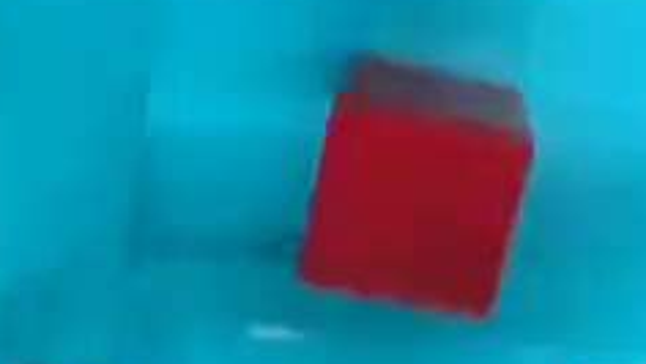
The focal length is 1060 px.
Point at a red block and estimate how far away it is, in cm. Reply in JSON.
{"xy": [428, 151], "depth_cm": 25.2}
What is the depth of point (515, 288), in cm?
31.2
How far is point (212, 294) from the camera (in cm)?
31.2
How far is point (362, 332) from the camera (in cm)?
31.6
